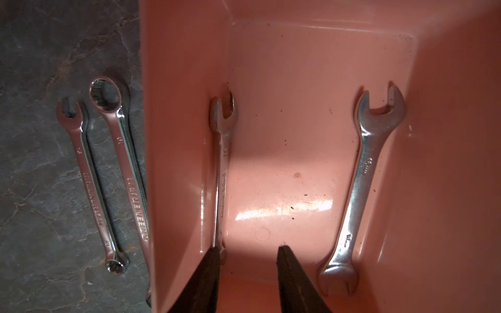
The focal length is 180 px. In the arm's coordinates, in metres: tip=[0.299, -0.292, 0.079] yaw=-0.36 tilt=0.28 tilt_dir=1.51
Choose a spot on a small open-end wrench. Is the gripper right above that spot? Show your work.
Small open-end wrench: at (338, 277)
Where the gripper would land: (254, 200)
Offset right in the picture: about 0.076 m
Offset up in the picture: about -0.065 m
Picture right, in the arm's axes = (cos(yaw), sin(yaw)) = (cos(-0.36), sin(-0.36)) = (0.936, -0.352)
Picture up, in the arm's axes = (-sin(yaw), cos(yaw)) = (0.352, 0.936)
Move = offset right * picture right + offset up * picture up = 0.076 * (0.936, -0.352) + (-0.065) * (0.352, 0.936) = (0.048, -0.088) m
Goal = tip + move = (0.299, -0.292) + (0.048, -0.088) = (0.347, -0.380) m
Length of the move = sqrt(0.048^2 + (-0.088)^2) = 0.100 m
Lined up (within 0.02 m)? 0.100 >= 0.02, so no
